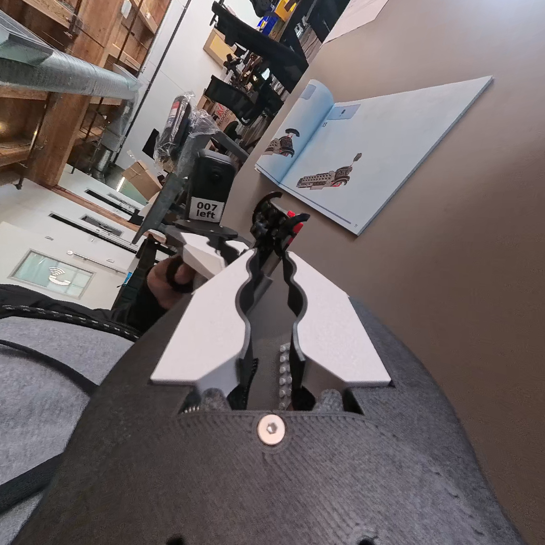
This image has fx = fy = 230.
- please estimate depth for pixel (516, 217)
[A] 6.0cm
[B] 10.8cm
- [B] 10.8cm
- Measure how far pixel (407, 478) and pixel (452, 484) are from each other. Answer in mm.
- 11mm
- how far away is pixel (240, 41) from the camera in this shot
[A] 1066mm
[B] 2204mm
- [A] 1066mm
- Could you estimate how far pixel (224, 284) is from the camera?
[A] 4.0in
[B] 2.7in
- [A] 4.0in
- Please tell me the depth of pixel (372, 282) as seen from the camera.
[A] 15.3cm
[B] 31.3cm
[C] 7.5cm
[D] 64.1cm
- [A] 15.3cm
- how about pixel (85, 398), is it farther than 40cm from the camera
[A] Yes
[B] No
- [B] No
